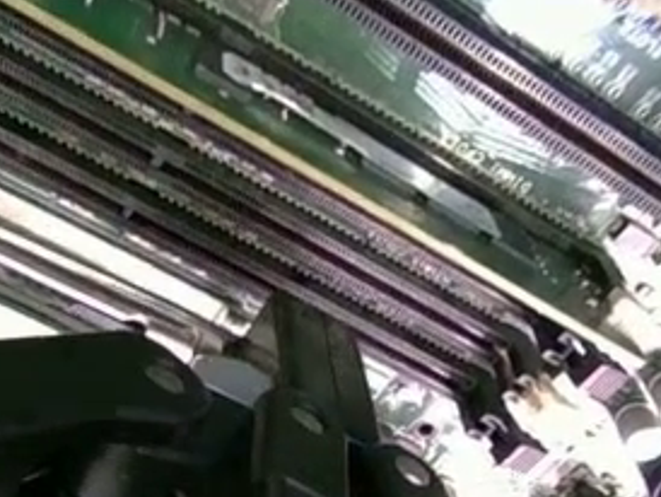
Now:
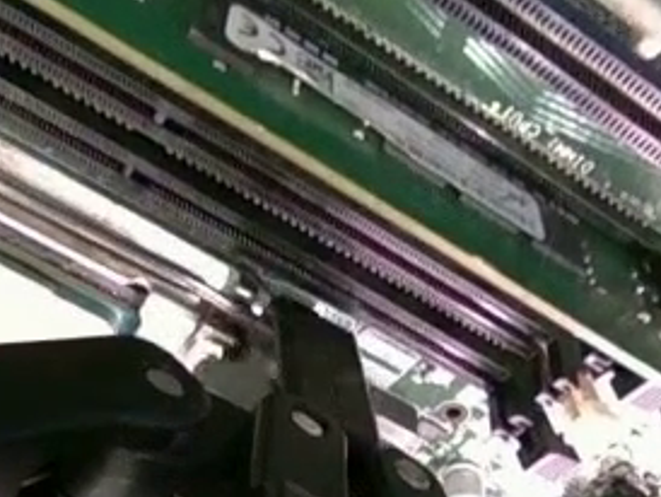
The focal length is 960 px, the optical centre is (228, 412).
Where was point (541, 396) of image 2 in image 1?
[506, 394]
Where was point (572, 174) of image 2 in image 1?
[514, 194]
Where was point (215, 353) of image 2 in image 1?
hidden
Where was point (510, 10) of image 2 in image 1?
[455, 46]
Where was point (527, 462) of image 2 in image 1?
[500, 456]
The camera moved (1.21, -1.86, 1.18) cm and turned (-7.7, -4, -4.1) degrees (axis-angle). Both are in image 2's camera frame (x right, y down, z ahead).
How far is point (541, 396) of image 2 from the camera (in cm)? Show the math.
Same point in image 1: (506, 394)
Lens distortion: small
With the camera's turn undone = (506, 394) rotated by (7.7, 4, 4.1) degrees = (589, 285)
Shift in y = 285 - 396 = -111 px
Pixels from centre = 285 - 412 = -127 px
Depth = (focal length · move down - pixels from centre · move ahead) / shift = (960 · (-1.86) - (-127) · 1.18) / (-111) = (-1785.6 - (-149.86)) / (-111) = -1635.74 / (-111) = 14.7 cm
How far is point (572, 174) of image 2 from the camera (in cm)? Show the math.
Same point in image 1: (514, 194)
Lens distortion: small
With the camera's turn undone = (514, 194) rotated by (7.7, 4, 4.1) degrees = (623, 71)
Shift in y = 71 - 174 = -103 px
Pixels from centre = 71 - 412 = -341 px
Depth = (focal length · move down - pixels from centre · move ahead) / shift = (960 · (-1.86) - (-341) · 1.18) / (-103) = (-1785.6 - (-402.38)) / (-103) = -1383.22 / (-103) = 13.4 cm
